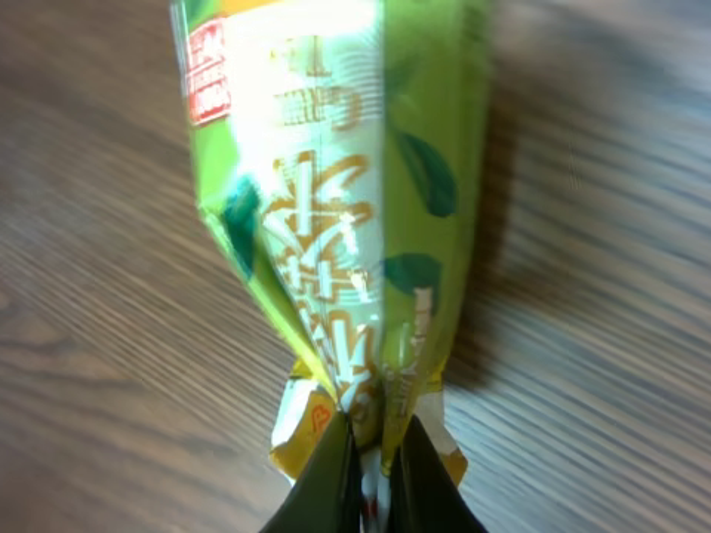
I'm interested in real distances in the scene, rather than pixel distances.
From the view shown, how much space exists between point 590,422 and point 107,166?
0.164 m

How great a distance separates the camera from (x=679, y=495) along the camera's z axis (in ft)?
0.373

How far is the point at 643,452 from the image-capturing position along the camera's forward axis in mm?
115

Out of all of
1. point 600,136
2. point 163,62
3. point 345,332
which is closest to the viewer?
point 345,332

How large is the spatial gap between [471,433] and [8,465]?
21.6 cm

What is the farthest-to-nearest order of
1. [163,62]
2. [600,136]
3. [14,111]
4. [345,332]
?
1. [14,111]
2. [163,62]
3. [600,136]
4. [345,332]

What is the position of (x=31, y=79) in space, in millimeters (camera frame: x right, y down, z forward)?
(-110, -64, 166)

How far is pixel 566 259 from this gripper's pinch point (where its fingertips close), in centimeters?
6.1

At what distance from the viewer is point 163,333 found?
0.168 metres

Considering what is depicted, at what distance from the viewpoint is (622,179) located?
10.4 cm

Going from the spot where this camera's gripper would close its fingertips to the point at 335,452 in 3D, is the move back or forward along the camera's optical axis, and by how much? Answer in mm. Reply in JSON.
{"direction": "back", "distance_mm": 20}

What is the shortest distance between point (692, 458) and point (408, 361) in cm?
8.2

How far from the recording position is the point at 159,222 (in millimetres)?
158

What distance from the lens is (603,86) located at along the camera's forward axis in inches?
4.00

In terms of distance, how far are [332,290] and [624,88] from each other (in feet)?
0.253

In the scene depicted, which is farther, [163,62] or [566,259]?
[163,62]

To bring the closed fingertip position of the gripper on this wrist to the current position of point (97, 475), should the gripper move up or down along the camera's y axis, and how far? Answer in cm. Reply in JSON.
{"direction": "down", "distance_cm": 5.1}

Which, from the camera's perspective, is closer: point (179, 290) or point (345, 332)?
point (345, 332)

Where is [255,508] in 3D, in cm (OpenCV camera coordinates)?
(-3.5, 8.5, 16.9)

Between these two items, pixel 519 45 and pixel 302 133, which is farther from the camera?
pixel 519 45

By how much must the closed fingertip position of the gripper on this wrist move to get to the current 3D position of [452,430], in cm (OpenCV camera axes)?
(2.4, 1.2, 3.9)

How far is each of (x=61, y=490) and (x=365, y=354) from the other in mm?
202

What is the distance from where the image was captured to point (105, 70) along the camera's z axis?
15.3 centimetres

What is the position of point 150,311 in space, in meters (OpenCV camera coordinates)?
(-0.070, 0.016, 0.168)

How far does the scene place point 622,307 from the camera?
0.110 metres

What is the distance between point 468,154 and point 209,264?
8.8cm

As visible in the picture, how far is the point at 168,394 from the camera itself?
173 millimetres
